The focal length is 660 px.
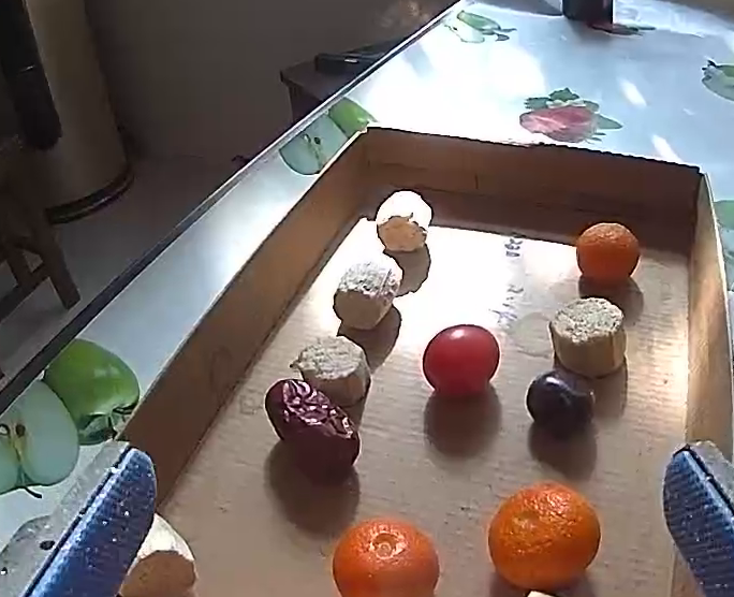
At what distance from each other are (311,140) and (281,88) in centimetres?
138.9

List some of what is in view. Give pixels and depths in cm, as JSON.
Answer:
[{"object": "shallow brown cardboard tray", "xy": [720, 353], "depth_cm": 22.8}]

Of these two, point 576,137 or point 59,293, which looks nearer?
point 576,137

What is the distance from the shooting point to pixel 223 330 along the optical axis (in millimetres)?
283

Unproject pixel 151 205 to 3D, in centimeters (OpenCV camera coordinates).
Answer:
(-63.8, -26.7, 186.8)

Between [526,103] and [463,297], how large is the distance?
0.236 meters

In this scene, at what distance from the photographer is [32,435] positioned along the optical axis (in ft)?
0.843

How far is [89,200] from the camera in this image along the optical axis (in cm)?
187.1

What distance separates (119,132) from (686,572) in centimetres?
221.8

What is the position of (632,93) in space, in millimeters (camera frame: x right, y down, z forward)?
(210, -161, 476)

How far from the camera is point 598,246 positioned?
0.297 m

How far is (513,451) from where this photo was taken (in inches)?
9.62

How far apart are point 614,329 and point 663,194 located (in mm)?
123

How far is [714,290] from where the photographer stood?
10.16 inches

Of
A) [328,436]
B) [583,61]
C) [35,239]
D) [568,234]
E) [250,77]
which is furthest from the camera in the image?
[250,77]

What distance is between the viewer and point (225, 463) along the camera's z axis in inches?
10.10

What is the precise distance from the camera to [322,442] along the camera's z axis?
9.17 inches

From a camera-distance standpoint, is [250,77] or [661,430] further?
[250,77]
